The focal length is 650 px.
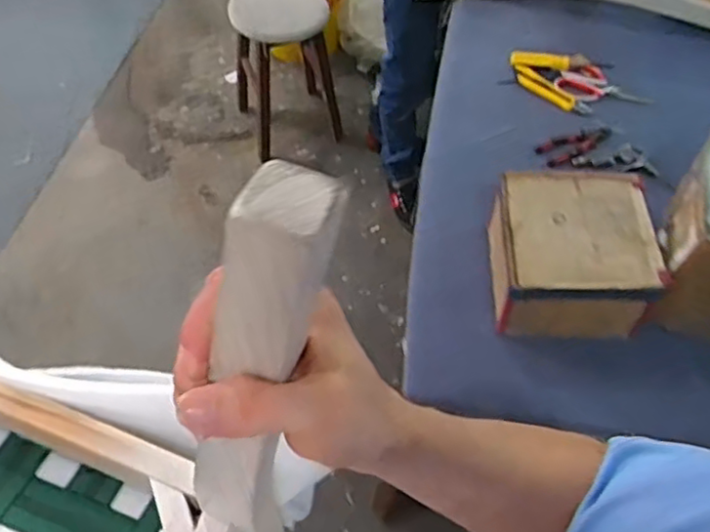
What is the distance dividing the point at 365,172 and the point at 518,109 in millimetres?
925

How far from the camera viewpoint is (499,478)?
0.376 metres

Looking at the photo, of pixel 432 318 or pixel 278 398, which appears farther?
pixel 432 318

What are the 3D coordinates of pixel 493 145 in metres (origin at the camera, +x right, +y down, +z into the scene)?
(0.256, -0.218, 1.177)

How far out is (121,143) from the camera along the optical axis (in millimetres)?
2127

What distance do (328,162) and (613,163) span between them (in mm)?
1146

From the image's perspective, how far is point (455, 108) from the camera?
119.5 centimetres

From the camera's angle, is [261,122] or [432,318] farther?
[261,122]

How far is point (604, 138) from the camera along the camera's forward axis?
3.768 feet

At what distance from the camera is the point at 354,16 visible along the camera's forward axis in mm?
2260

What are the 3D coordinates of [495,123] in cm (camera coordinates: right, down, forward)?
(26.1, -26.1, 118.5)

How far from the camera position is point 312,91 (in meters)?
2.205

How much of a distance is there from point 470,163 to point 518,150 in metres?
0.090

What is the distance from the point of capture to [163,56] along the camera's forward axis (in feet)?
7.977

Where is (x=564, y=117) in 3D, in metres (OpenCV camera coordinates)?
(0.392, -0.275, 1.188)

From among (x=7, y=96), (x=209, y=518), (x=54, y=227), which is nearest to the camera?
(x=209, y=518)

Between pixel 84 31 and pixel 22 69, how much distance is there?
0.251 meters

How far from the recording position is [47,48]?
8.090ft

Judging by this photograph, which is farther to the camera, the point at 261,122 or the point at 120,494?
the point at 261,122

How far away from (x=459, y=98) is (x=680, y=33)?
52.3cm

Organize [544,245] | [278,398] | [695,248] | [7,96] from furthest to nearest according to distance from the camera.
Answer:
1. [7,96]
2. [544,245]
3. [695,248]
4. [278,398]

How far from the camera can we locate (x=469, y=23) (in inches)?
53.74

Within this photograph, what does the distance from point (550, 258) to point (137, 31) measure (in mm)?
2036
